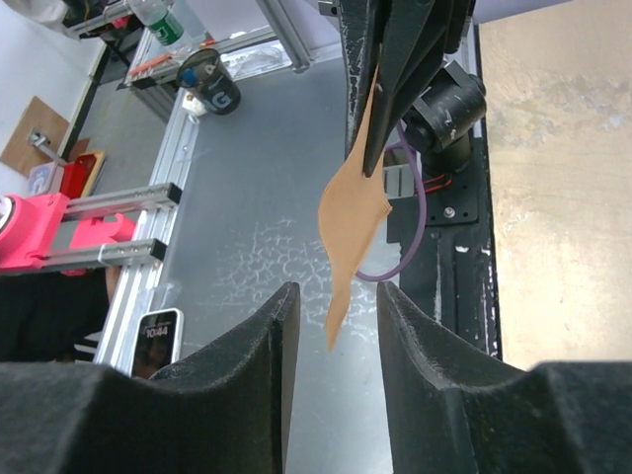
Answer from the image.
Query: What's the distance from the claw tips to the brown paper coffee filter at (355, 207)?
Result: 6.6 cm
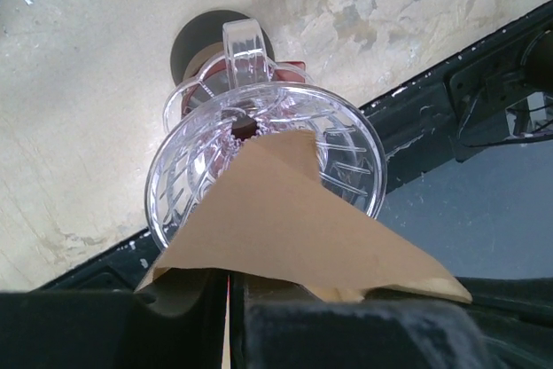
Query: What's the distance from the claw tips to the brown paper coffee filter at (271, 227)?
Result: 4.7 cm
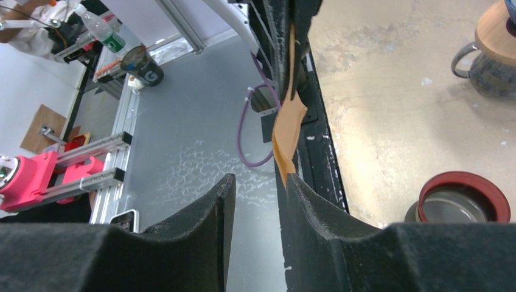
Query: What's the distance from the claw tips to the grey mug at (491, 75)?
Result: 42.3 cm
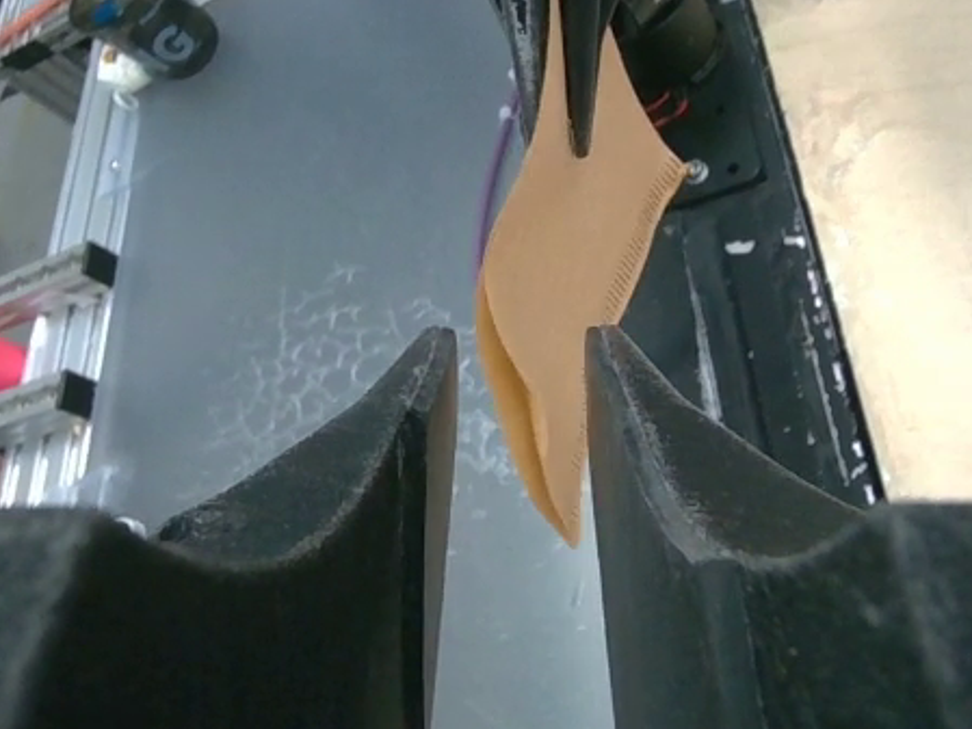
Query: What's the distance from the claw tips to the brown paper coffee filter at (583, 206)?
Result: 6.0 cm
